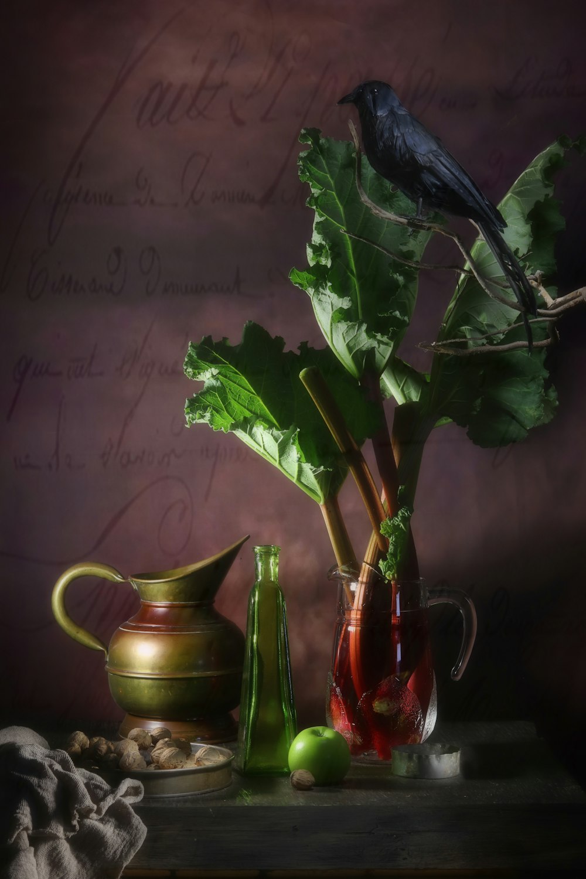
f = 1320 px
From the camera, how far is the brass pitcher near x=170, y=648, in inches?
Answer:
approximately 50 in
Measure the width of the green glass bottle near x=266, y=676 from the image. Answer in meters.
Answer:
approximately 0.04 m
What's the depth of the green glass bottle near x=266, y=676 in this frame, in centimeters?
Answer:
approximately 126 cm
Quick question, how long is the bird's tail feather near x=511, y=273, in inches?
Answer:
approximately 5 in
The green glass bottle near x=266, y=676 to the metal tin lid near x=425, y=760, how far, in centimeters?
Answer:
approximately 17 cm
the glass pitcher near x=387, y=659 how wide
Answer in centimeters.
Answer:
approximately 13 cm
